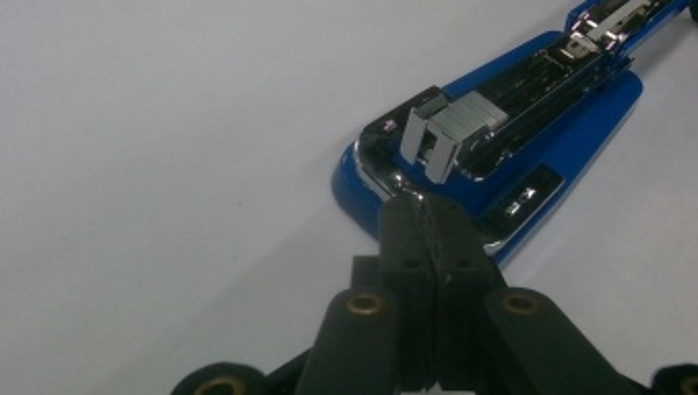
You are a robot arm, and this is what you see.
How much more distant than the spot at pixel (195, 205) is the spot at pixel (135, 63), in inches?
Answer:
1.3 in.
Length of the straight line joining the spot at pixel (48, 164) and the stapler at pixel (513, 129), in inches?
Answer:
5.3 in.
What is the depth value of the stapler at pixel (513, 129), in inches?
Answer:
4.9 in.
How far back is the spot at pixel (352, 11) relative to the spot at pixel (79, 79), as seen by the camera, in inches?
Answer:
1.7 in.
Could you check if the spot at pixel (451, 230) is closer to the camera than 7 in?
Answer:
Yes.
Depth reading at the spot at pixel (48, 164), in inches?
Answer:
5.4 in.
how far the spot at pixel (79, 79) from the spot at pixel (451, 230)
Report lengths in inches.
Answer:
5.5 in.
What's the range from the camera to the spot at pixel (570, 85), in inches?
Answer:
5.6 in.
